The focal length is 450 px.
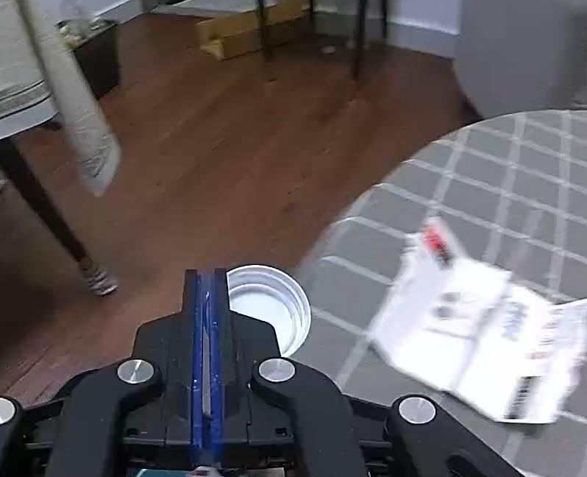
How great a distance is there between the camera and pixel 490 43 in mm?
948

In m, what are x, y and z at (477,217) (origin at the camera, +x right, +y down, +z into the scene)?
(0.109, -0.009, 0.250)

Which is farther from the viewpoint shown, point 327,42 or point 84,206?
point 327,42

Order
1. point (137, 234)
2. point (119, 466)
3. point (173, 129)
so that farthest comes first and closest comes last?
point (173, 129), point (137, 234), point (119, 466)

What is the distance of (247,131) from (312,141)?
18.9 centimetres

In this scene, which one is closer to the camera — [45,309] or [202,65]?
[45,309]

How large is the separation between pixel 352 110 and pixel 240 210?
51.0cm

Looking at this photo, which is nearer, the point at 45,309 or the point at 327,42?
the point at 45,309

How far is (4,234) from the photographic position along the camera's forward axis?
3.112 feet

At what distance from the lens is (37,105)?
0.465 m

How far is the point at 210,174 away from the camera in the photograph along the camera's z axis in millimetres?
1104

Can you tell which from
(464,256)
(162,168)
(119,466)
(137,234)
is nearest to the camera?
(119,466)

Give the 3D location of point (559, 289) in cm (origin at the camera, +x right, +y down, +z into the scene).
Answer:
(14.4, 3.3, 21.2)

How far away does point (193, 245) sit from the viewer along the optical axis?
0.939 metres

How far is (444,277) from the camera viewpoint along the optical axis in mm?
218

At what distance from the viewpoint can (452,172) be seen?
27.7cm

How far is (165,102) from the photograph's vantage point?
135.7cm

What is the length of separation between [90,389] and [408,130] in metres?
1.244

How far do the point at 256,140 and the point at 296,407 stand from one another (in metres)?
1.161

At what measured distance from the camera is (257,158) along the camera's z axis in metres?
1.143

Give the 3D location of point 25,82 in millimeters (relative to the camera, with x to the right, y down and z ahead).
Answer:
(-314, -178, 441)

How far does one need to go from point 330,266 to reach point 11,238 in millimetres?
988

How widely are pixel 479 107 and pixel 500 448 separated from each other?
1.073 meters
